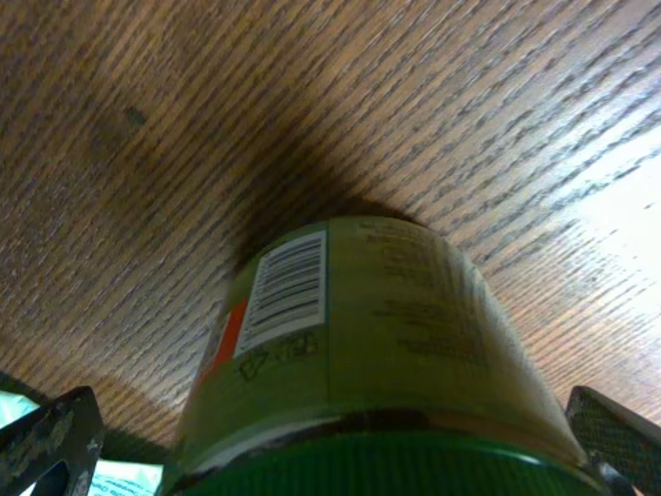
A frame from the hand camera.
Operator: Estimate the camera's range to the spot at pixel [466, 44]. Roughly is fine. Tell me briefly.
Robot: Its depth is about 9 centimetres.
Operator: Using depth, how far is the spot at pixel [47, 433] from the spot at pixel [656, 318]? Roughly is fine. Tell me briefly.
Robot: Best guess: 14 centimetres.
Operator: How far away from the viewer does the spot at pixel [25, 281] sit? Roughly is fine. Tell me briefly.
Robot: Close to 11 centimetres.
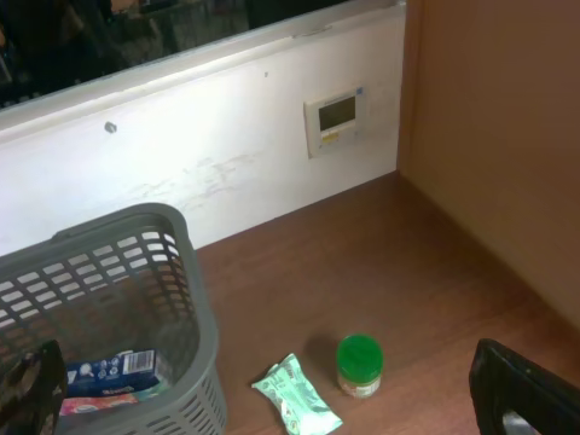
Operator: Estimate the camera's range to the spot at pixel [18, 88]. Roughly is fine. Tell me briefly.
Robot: Its depth is about 58 centimetres.
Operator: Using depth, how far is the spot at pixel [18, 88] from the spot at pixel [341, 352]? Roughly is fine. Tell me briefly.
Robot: Best guess: 63 centimetres.
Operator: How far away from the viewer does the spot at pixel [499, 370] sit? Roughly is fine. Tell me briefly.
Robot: Close to 8 centimetres.
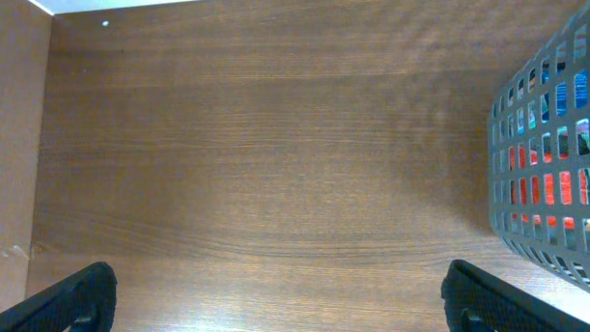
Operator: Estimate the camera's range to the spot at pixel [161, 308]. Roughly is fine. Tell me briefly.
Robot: Its depth is about 48 centimetres.
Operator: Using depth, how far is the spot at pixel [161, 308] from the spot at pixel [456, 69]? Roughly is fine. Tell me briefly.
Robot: Best guess: 57 centimetres.
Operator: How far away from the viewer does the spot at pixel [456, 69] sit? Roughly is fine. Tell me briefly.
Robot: Close to 45 centimetres.
